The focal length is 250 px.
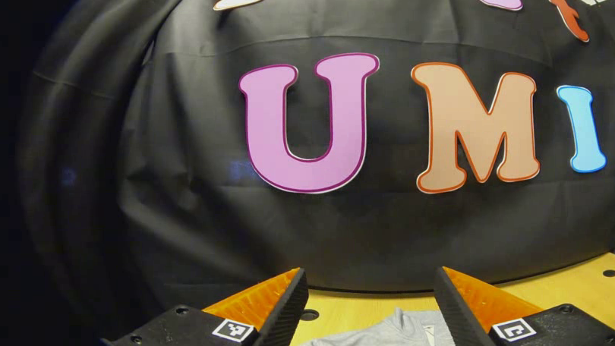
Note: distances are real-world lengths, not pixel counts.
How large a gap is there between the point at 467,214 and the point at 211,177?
62.6cm

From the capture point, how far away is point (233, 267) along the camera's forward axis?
61.1 centimetres

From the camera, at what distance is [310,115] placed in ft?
1.73

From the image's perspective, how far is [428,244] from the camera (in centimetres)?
50.6

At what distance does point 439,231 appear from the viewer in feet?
1.62

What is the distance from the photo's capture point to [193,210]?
23.67 inches

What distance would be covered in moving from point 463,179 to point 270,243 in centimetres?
49.3

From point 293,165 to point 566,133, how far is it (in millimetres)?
690

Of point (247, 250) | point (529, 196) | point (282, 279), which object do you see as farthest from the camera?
point (247, 250)

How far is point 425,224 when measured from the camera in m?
0.50

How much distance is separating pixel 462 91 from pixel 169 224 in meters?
0.84

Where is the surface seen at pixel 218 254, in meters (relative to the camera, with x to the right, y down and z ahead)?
(-0.258, 0.248, 0.607)

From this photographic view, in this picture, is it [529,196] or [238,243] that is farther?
[238,243]

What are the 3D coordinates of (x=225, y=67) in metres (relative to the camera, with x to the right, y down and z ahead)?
(-0.238, -0.305, 0.570)

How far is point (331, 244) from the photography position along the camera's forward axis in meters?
0.56

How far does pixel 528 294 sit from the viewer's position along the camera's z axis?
0.34m

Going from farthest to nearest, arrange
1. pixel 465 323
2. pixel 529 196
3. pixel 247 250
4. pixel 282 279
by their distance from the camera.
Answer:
pixel 247 250, pixel 529 196, pixel 282 279, pixel 465 323

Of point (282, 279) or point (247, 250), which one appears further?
point (247, 250)

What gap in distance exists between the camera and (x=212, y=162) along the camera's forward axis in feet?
1.91

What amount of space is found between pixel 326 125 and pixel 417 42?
32.0 cm

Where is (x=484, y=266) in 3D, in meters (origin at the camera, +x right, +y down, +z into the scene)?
(0.416, 0.276, 0.439)

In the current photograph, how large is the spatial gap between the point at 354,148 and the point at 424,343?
493 mm

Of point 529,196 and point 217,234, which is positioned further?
point 217,234
